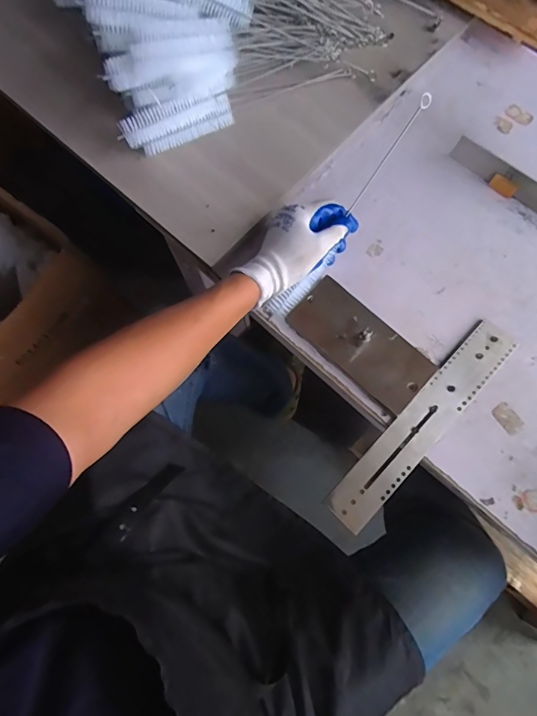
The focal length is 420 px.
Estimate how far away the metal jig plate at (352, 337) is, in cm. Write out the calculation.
Endpoints: (304, 298), (417, 393)
Actual span ≈ 17.7 cm
Span in pixels = √((417 - 304)² + (393 - 298)²) = 148 px
Distance = focal length × actual span / span in pixels = 420 × 17.7 / 148 = 50.2 cm
